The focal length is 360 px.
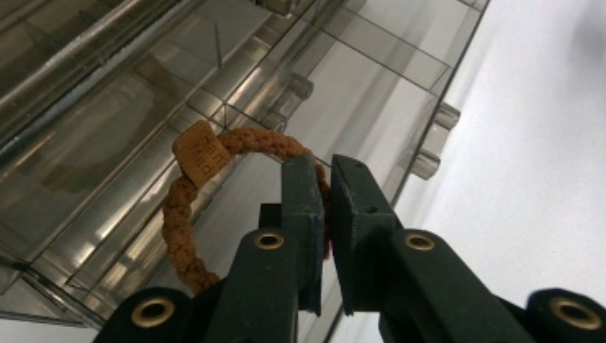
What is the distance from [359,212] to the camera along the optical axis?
7.8 centimetres

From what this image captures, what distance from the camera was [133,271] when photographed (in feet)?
0.474

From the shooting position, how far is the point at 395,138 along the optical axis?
0.637 feet

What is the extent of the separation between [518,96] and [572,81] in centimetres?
4.5

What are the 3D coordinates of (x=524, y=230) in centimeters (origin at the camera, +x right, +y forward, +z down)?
(11.1, 18.2, 2.9)

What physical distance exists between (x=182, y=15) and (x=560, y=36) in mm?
274

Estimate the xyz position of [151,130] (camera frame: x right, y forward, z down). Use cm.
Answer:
(-4.1, 9.4, -1.1)

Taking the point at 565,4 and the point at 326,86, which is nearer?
the point at 326,86

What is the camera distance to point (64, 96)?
6.0 centimetres

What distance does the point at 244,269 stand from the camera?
0.062 metres

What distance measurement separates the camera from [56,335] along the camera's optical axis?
13.3 centimetres

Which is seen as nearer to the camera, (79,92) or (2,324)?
(79,92)

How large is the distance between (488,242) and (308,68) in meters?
0.126

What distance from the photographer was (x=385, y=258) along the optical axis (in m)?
0.073

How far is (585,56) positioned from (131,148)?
28.9 centimetres

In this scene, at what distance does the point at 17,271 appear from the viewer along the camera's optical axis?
0.074 m

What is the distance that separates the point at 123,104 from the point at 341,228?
0.189 ft

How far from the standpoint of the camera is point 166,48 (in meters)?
0.080

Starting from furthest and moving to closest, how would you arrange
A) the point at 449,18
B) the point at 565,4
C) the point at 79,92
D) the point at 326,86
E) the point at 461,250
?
the point at 565,4 → the point at 449,18 → the point at 326,86 → the point at 461,250 → the point at 79,92

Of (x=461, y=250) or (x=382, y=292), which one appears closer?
(x=382, y=292)

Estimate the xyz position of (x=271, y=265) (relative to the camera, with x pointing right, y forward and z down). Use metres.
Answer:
(-0.006, 0.063, 0.016)

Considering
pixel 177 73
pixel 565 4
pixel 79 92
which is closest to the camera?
pixel 79 92
